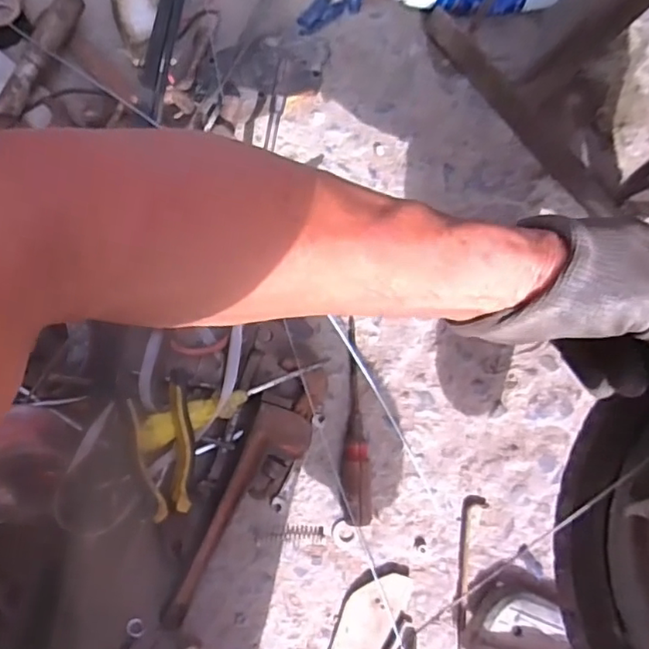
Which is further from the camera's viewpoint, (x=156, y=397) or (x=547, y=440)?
(x=547, y=440)

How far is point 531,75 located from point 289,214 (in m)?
0.505

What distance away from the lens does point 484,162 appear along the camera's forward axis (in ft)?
2.102

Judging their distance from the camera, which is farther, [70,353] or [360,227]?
[70,353]

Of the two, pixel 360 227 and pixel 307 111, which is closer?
pixel 360 227

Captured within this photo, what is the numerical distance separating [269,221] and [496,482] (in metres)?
0.452

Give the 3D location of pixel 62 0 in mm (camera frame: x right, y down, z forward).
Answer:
(-241, -291, 522)

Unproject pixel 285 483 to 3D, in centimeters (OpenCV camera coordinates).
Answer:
(-4.0, 15.8, 54.0)

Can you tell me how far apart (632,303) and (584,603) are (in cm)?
22.3

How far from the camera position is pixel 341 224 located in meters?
0.265

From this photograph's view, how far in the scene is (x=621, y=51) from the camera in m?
0.699

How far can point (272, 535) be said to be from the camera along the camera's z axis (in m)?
0.532

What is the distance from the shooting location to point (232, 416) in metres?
0.511

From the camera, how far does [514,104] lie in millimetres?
655

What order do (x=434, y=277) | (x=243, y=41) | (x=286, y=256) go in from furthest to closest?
(x=243, y=41), (x=434, y=277), (x=286, y=256)

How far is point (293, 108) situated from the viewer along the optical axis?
605 millimetres

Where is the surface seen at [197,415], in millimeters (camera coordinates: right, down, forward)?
(-116, 83, 491)

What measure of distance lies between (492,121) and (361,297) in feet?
1.391

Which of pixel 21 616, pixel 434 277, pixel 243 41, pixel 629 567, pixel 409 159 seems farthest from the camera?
pixel 409 159

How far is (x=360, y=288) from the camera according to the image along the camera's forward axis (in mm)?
290

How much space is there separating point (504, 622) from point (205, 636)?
288 millimetres

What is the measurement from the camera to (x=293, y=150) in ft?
1.988

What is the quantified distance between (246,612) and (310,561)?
0.081 metres
